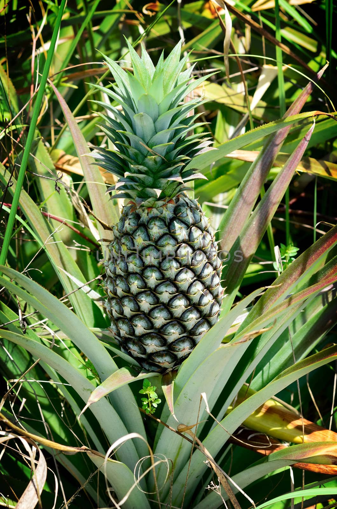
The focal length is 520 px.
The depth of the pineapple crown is 20in.
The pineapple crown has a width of 4in.
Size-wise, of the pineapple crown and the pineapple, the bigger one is the pineapple.
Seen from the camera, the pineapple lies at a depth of 20in.
